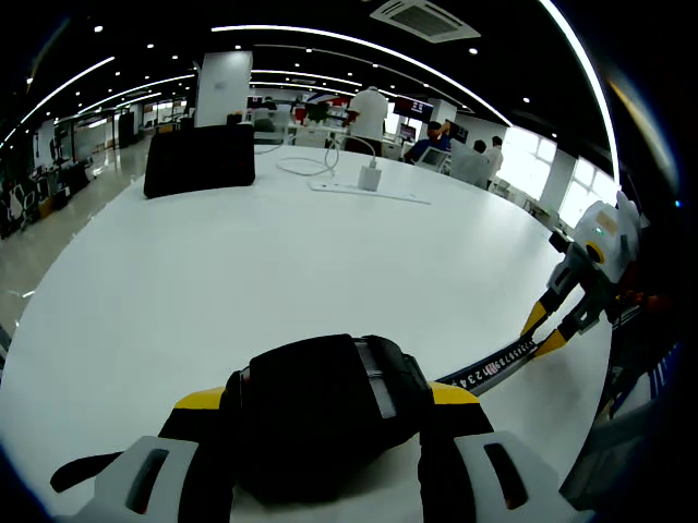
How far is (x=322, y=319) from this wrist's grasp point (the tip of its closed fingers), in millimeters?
77

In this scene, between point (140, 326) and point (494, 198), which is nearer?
point (140, 326)

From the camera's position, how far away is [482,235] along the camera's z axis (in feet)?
1.439

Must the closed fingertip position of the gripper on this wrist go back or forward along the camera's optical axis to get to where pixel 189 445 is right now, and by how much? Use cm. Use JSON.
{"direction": "back", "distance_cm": 6.7}

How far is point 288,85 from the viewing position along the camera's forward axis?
15.230 ft

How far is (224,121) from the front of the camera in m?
3.669

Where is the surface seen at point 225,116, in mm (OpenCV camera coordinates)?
(-2339, -3383, 3605)

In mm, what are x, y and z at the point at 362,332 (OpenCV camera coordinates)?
(21, 46, 185)

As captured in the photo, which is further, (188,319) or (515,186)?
(515,186)

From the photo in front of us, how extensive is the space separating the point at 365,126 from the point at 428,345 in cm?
297.9

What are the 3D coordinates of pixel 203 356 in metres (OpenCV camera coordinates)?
(-0.094, 0.057, 0.138)

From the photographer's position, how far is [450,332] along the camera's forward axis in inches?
7.84

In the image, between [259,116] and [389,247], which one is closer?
[389,247]

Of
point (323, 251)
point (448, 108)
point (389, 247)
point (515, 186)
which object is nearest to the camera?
point (323, 251)

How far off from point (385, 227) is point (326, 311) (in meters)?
0.205

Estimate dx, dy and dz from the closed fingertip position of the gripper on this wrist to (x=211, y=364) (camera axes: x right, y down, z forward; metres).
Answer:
(-0.090, 0.003, 0.020)

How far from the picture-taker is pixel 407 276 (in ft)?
0.847

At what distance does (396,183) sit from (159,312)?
0.624 m

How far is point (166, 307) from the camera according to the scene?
0.160 m

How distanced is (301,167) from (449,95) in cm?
606.6

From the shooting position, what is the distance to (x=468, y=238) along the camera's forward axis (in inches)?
15.84

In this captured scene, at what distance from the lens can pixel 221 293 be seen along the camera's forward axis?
187 millimetres

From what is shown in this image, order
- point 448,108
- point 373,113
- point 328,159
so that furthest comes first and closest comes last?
point 448,108 → point 373,113 → point 328,159

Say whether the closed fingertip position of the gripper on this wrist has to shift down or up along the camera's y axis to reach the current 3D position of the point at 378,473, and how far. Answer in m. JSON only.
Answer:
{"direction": "down", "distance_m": 0.059}

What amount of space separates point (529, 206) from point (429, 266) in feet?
17.700

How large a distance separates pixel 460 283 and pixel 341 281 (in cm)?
16.0

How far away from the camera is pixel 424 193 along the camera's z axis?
1.949ft
